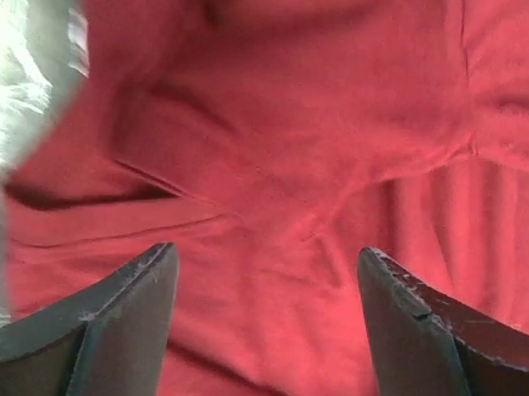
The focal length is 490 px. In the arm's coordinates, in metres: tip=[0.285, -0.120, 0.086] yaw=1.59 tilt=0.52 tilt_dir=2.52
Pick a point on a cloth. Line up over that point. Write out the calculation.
Cloth: at (334, 73)
Where the gripper would land: (215, 172)
Error right in the picture ≈ 0.052 m
Error up in the picture ≈ 0.039 m
Picture right, in the arm's axes = (cos(yaw), sin(yaw)) = (cos(1.59), sin(1.59)) = (-0.019, 1.000)
Picture up, in the arm's axes = (-sin(yaw), cos(yaw)) = (-1.000, -0.019)
Move = error right × picture right + error up × picture up = 0.052 × (-0.019, 1.000) + 0.039 × (-1.000, -0.019) = (-0.040, 0.051) m
Target = tip + move = (0.285, -0.120) + (-0.040, 0.051) = (0.245, -0.069) m
Length of the move = √((-0.040)² + 0.051²) = 0.065 m
Already lined up (within 0.02 m)? 0.065 ≥ 0.02, so no
